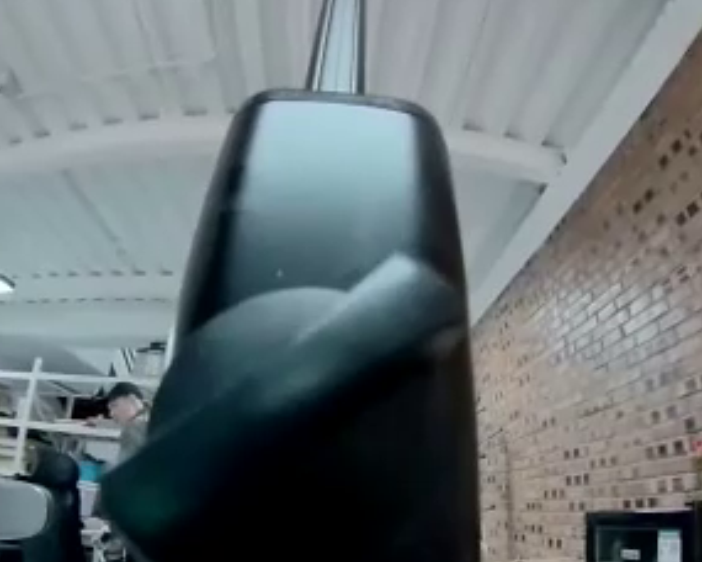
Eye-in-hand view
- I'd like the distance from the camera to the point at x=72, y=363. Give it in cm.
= 337.8
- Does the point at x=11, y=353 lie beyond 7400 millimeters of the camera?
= no
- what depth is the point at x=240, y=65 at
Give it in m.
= 1.514
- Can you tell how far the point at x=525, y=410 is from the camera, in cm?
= 166.8
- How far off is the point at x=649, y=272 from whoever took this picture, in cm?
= 104.7
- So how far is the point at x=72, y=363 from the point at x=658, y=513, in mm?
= 4590
